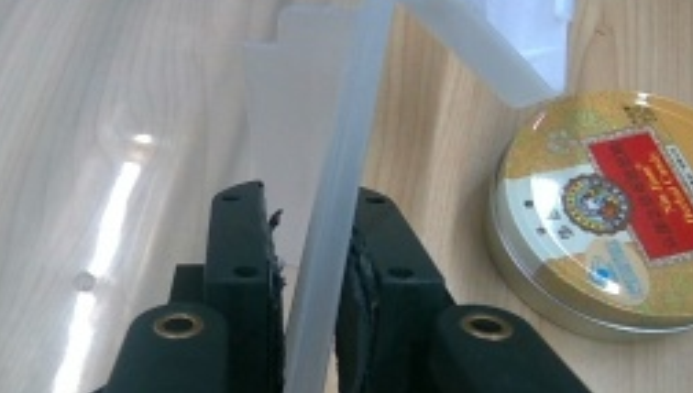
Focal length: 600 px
(1) From this vantage point, how far off is the point at (386, 311)?
Solution: About 8.1 cm.
(2) From this vantage point, how far off is the point at (133, 251)?
Solution: About 17.8 cm.
(3) From this vantage point, how far off is the point at (611, 185)?
Solution: About 17.4 cm.
(4) From this vantage point, how far off is the point at (31, 317)?
Solution: About 16.4 cm.
(5) From this vantage point, how far off is the point at (380, 130)?
Solution: About 20.7 cm.
(6) From this vantage point, how far off is the point at (50, 342)?
Solution: About 16.1 cm.
(7) Please report the distance between the lens and the point at (449, 386).
Solution: About 7.2 cm.
